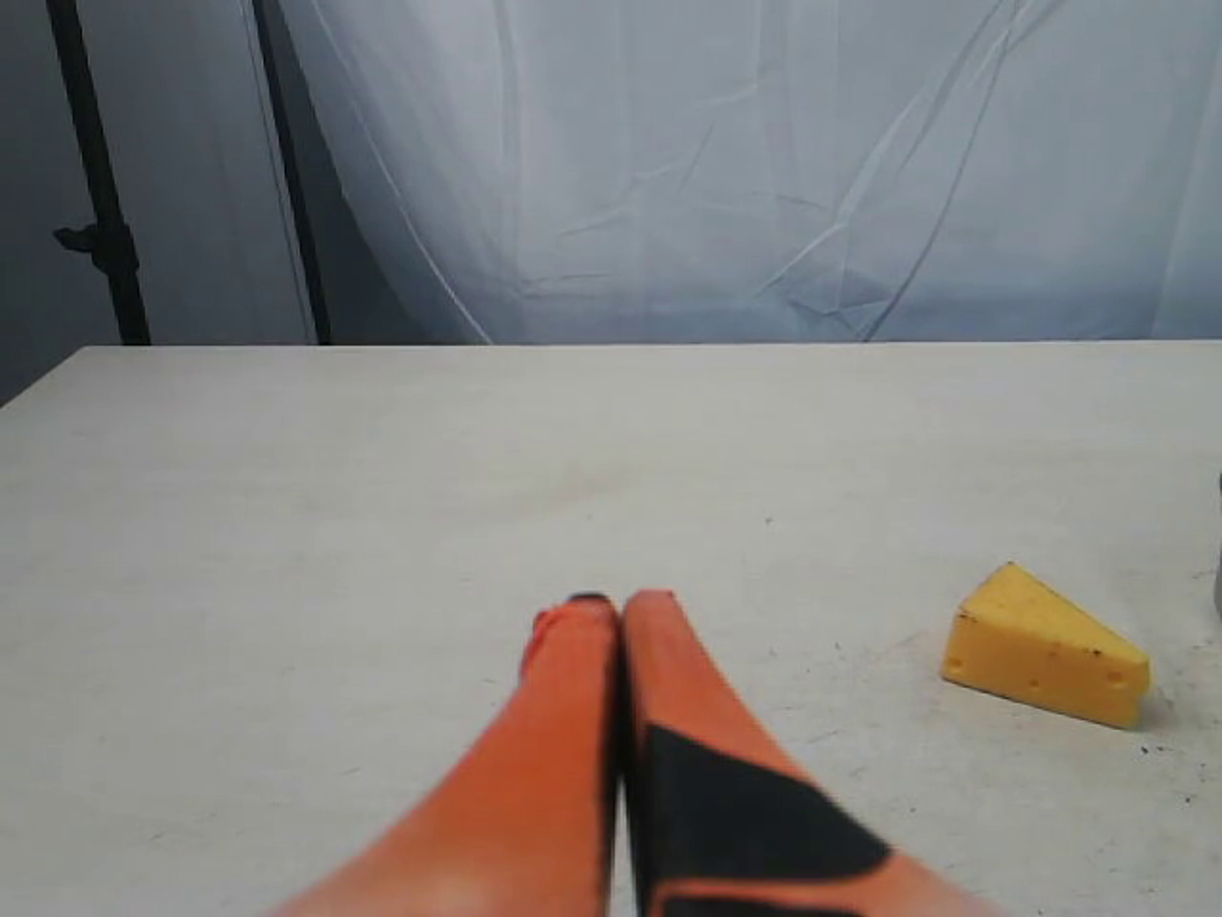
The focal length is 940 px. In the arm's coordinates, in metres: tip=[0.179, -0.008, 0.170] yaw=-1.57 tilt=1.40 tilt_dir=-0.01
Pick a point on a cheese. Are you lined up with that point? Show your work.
Cheese: at (1045, 648)
Going straight down, the gripper lands: below the picture
Offset right in the picture ≈ 0.166 m
Offset up in the picture ≈ 0.175 m
Picture right, in the arm's axes = (cos(yaw), sin(yaw)) = (cos(-1.57), sin(-1.57)) = (0.001, -1.000)
Picture up, in the arm's axes = (-sin(yaw), cos(yaw)) = (1.000, 0.001)
Move = offset right · picture right + offset up · picture up = 0.166 · (0.001, -1.000) + 0.175 · (1.000, 0.001) = (0.175, -0.166) m
Goal = tip + move = (0.179, -0.008) + (0.175, -0.166) = (0.354, -0.174) m
Length of the move = √(0.175² + (-0.166)²) = 0.241 m
Lined up (within 0.02 m)? 0.241 ≥ 0.02, so no
